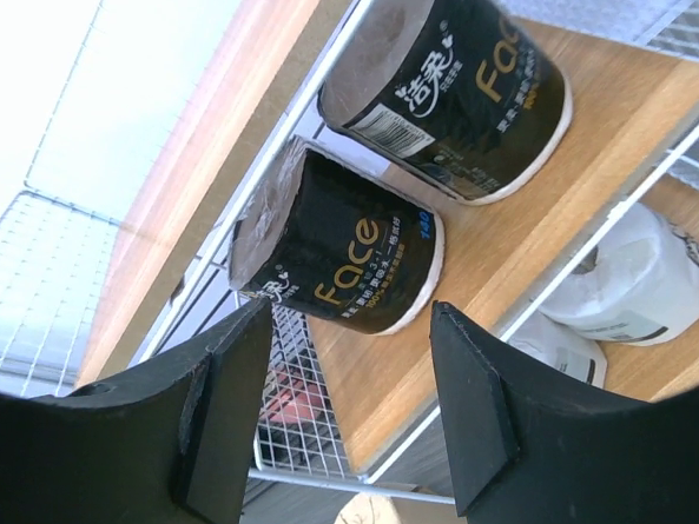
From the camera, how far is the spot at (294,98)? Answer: 5.7 in
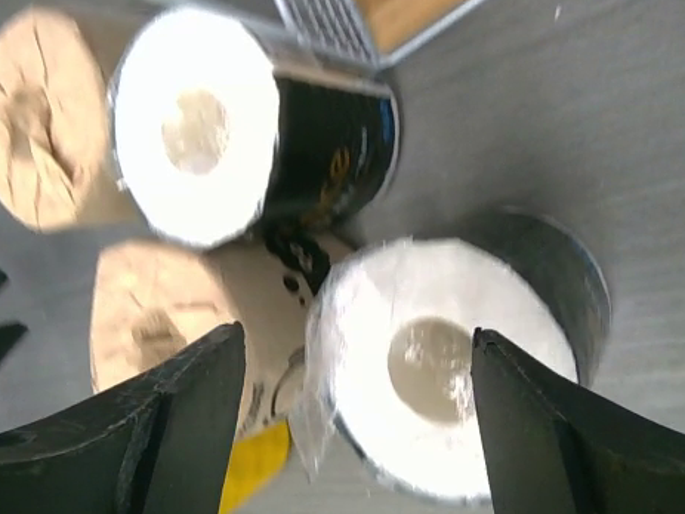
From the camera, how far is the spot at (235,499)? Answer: 13.4 in
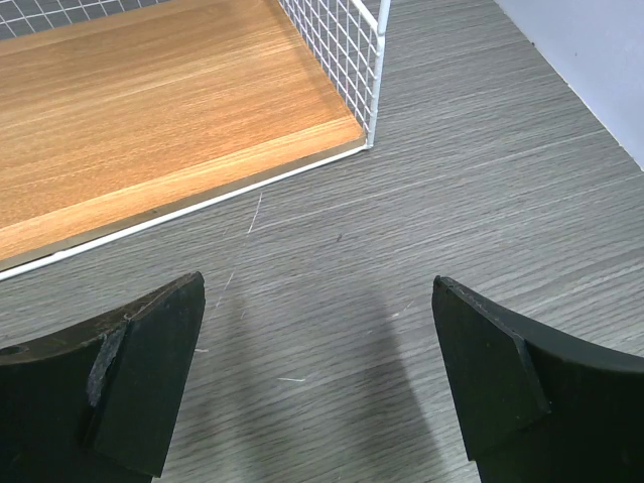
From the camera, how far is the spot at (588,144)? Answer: 9.9 in
